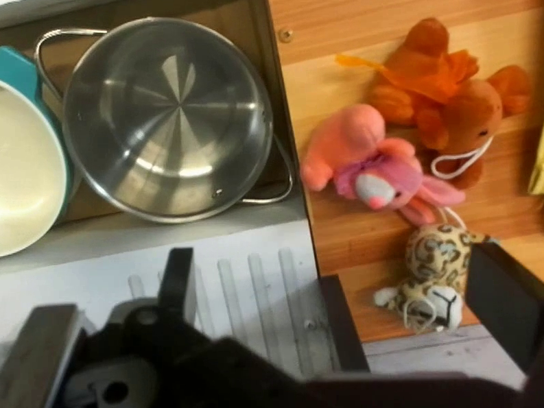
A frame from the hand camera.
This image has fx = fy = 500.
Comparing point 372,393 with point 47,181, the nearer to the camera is point 372,393.
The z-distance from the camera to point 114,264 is 30.1 cm.
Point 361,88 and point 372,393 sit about 20.4 cm from each other.
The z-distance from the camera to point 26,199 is 36.9 cm.
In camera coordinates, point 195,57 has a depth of 30.9 cm.
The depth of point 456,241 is 26.0 cm.
